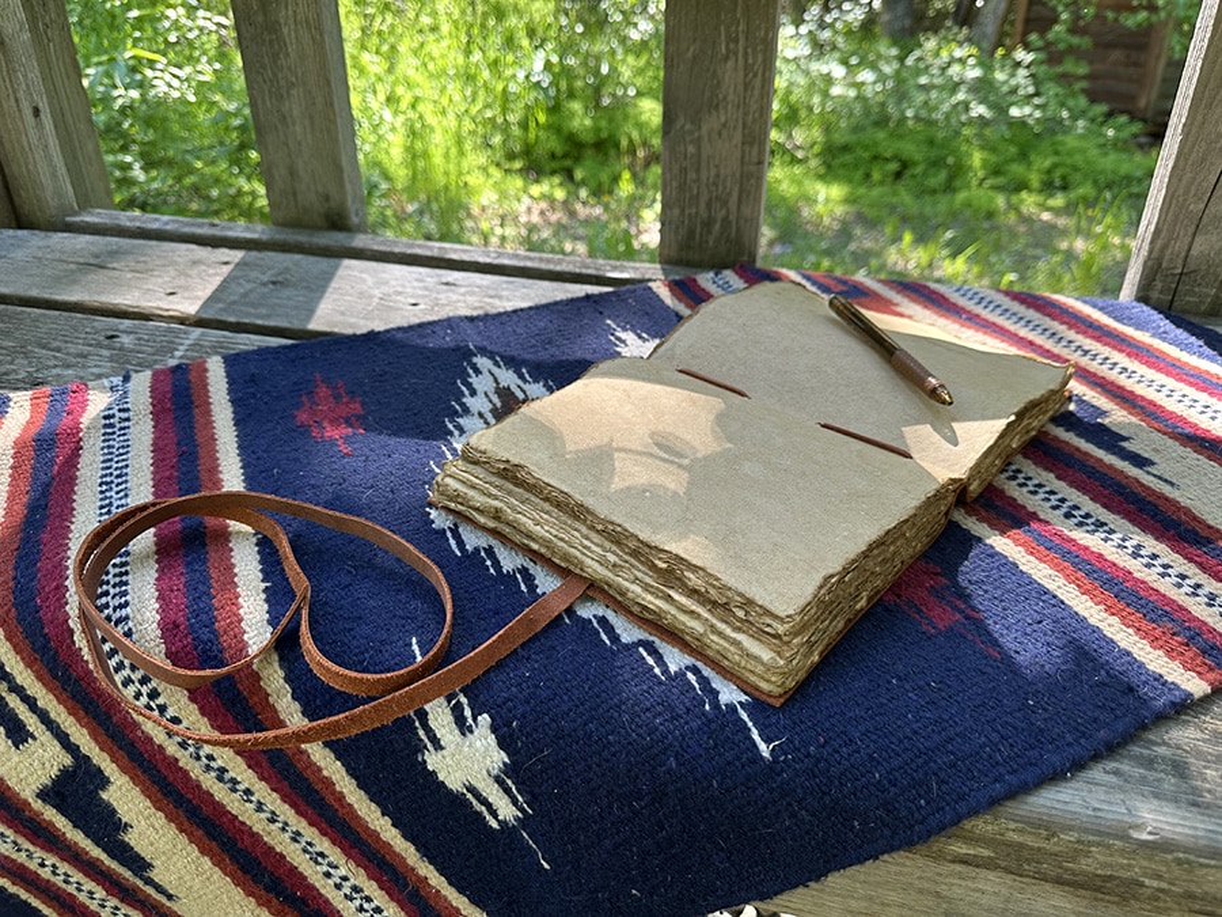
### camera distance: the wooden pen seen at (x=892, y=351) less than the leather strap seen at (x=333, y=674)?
No.

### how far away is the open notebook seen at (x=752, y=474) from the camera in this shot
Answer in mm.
About 633 mm.

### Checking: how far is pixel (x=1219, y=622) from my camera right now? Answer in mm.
About 621 mm.

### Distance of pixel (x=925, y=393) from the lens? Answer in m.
About 0.698 m.

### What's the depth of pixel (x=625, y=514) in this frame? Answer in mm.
About 611 mm.

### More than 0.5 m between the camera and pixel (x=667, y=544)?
Yes.

